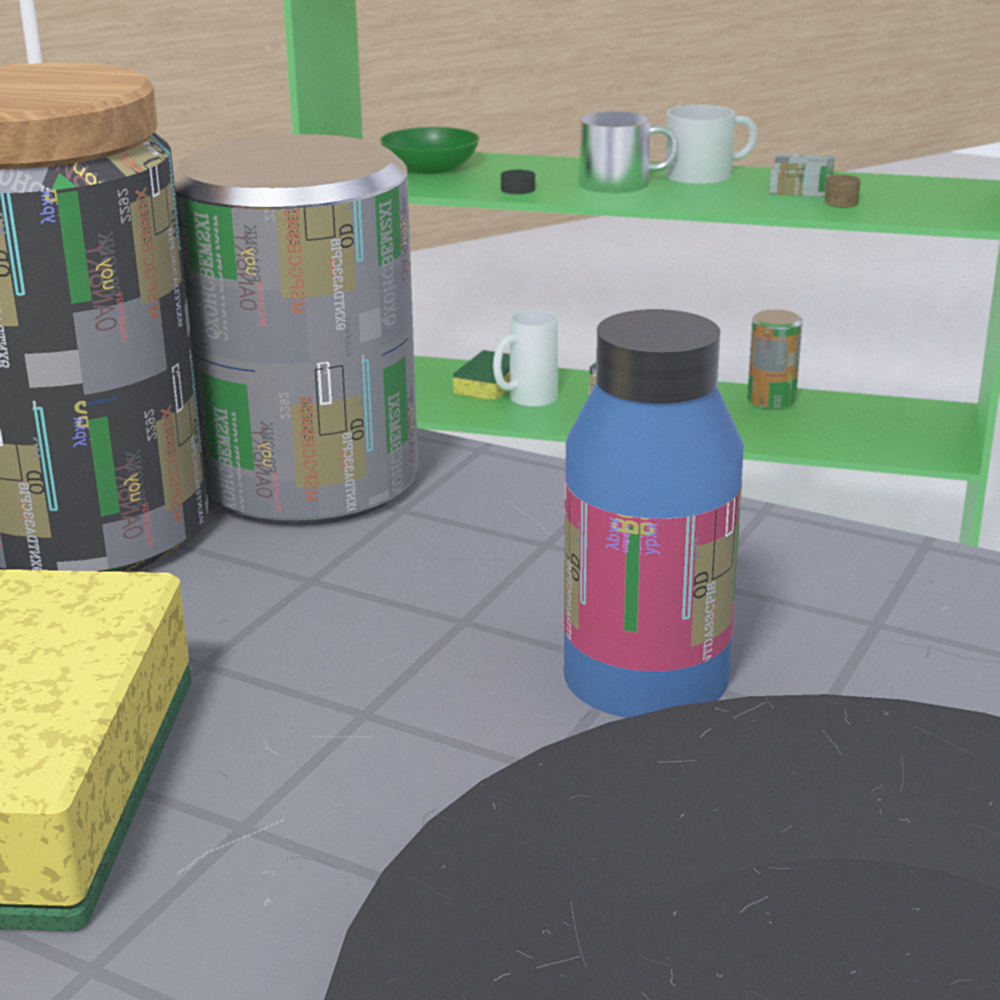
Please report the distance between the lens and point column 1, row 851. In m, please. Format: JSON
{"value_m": 0.328}
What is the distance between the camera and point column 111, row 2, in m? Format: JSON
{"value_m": 3.207}
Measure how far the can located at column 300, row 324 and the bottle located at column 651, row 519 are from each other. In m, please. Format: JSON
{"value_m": 0.145}
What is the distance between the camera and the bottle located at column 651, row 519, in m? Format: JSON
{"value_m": 0.380}
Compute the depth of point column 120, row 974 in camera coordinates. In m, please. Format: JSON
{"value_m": 0.326}
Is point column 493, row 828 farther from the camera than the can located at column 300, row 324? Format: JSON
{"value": false}
